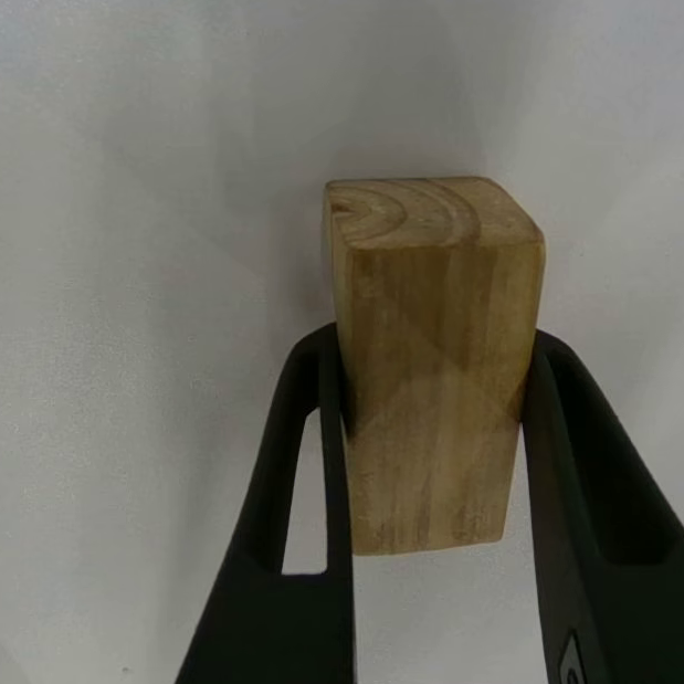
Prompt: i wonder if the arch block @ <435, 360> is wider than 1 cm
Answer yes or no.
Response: yes

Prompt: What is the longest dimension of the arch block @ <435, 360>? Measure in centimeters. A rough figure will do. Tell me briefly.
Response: The actual length of the arch block @ <435, 360> is close to 6 cm.

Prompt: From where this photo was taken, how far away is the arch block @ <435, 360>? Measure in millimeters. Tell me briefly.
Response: In this image, the depth of the arch block @ <435, 360> is roughly 102 mm.

